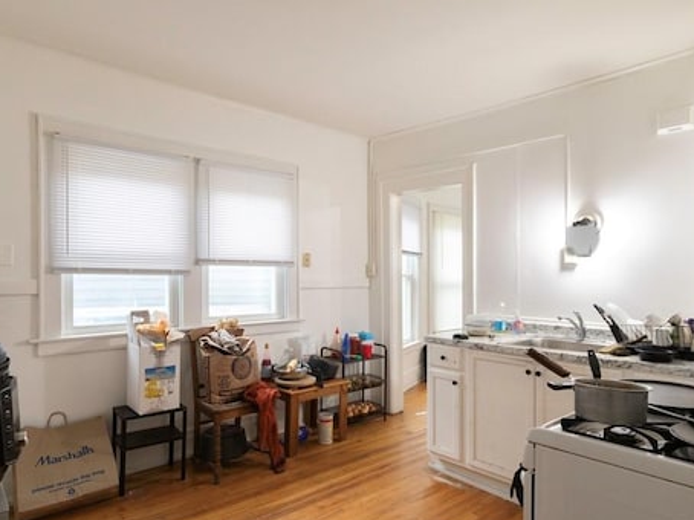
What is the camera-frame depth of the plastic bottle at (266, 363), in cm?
354.7
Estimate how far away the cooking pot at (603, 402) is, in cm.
119.6
